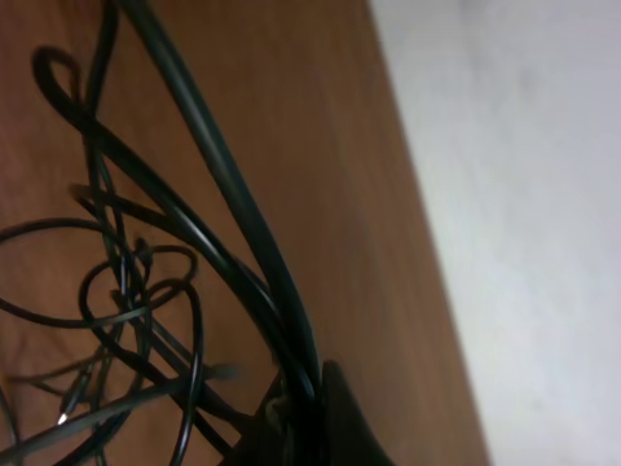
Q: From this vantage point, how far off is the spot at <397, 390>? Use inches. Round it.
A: 21 in
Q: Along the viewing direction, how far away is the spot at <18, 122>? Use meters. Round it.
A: 0.29 m
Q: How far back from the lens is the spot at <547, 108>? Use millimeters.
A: 481 mm
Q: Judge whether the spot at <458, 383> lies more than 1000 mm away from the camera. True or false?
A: false
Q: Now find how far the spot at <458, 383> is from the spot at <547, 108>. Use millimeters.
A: 418 mm
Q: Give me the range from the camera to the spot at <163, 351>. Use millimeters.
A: 339 mm
